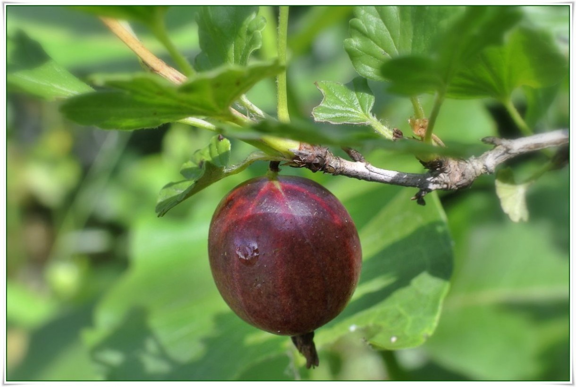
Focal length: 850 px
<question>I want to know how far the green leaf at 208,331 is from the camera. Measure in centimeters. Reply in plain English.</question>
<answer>The green leaf at 208,331 appears at a camera distance of 15.8 cm.</answer>
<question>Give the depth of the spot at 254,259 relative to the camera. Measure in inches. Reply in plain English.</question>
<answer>The camera sees the spot at 254,259 at a depth of 4.2 in.</answer>
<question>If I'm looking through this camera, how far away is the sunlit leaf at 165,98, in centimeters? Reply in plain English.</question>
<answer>Along the camera's viewing axis, the sunlit leaf at 165,98 is 9.6 cm out.</answer>
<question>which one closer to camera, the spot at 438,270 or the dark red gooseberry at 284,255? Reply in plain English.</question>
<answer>Out of the spot at 438,270 and the dark red gooseberry at 284,255, closest to the camera is the dark red gooseberry at 284,255.</answer>
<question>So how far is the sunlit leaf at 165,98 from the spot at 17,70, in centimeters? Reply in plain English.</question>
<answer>The spot at 17,70 lies at a distance from the sunlit leaf at 165,98 of about 2.7 cm.</answer>
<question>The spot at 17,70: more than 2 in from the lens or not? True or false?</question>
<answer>true</answer>
